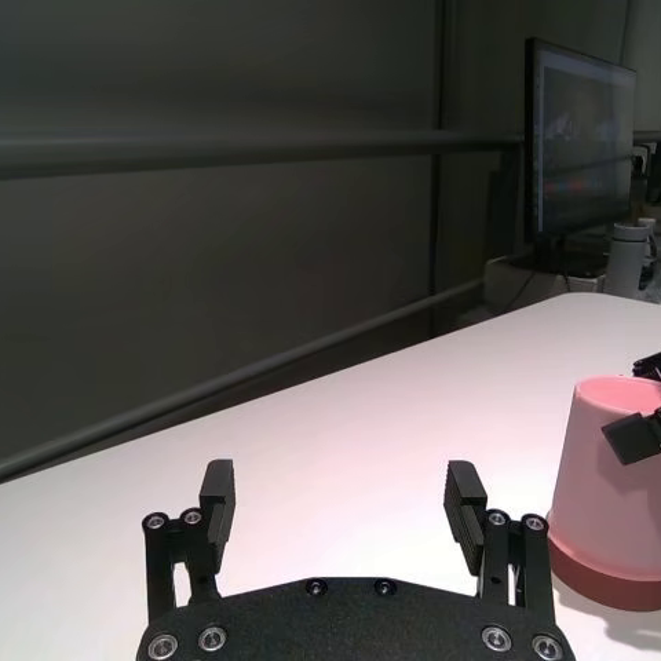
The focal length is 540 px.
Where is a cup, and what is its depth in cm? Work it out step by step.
Position in the image: (620, 475)
Endpoints: (616, 606), (621, 377)
Size in the image = √((621 - 616)² + (606 - 377)²) = 229 px
Physical size ≈ 11.3 cm
Distance = focal length × physical size / size in the image = 540 × 11.3 / 229 = 26.6 cm
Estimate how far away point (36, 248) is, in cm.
76.8
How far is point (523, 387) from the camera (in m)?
0.51
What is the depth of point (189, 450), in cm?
42.3
